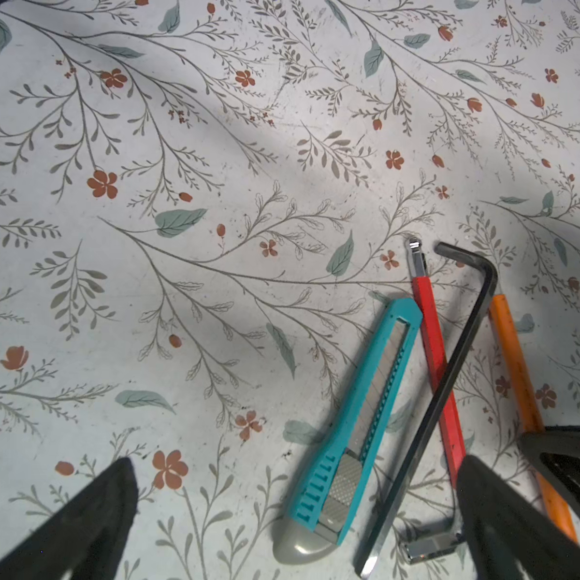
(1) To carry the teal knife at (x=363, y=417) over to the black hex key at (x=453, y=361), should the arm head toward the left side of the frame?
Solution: No.
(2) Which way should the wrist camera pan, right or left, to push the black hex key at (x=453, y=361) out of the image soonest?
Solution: Left.
